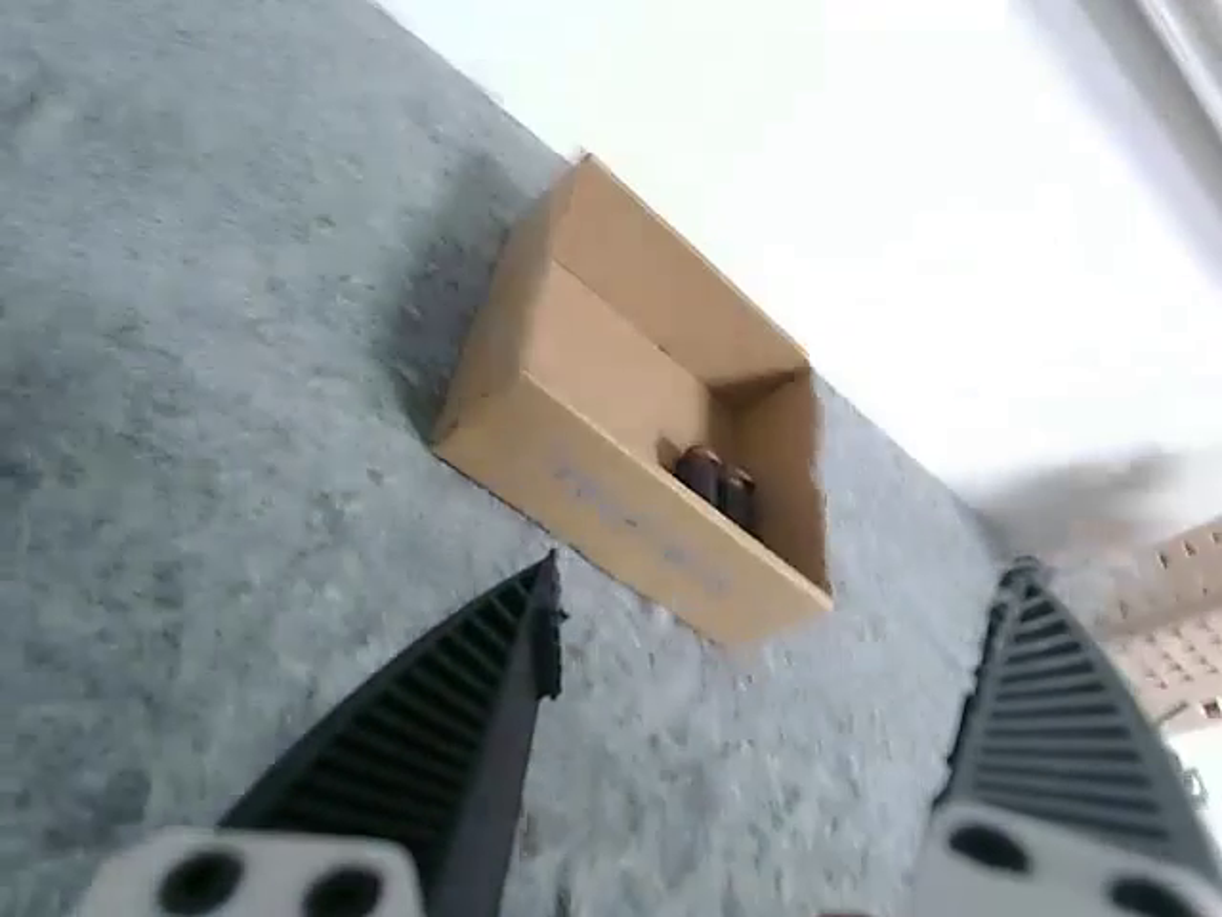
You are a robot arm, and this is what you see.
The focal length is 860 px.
Question: How much is the width of the cardboard box at (514, 392) in inches?
Answer: approx. 6.5 inches

Question: In this picture, how far from the camera is the cardboard box at (514, 392) in inches?
Answer: approx. 10.3 inches

